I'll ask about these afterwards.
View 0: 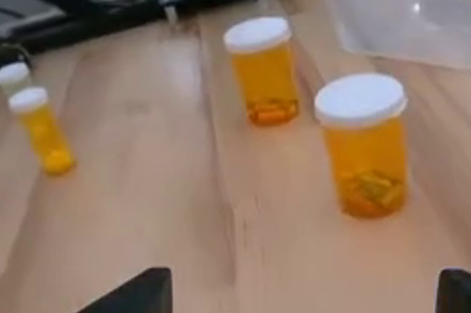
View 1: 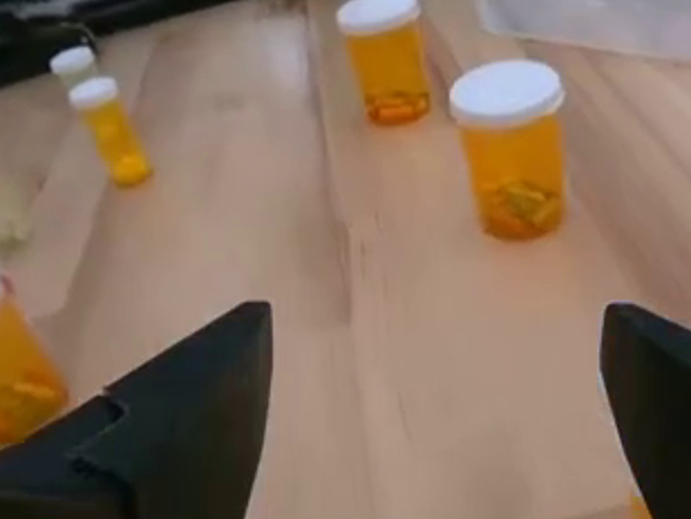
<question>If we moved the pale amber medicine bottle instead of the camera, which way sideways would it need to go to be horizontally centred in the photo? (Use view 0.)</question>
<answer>left</answer>
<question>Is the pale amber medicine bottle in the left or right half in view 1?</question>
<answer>right</answer>
